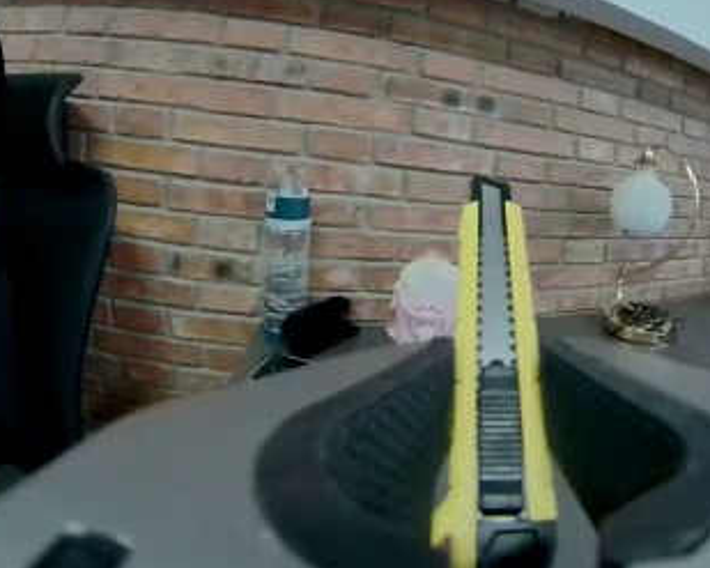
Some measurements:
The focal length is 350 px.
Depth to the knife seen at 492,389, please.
0.114 m
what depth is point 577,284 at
0.679 m
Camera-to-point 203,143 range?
0.591 m
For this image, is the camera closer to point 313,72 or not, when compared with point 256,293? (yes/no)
yes
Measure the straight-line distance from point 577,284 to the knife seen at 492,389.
0.717 m
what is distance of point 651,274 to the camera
0.678 m
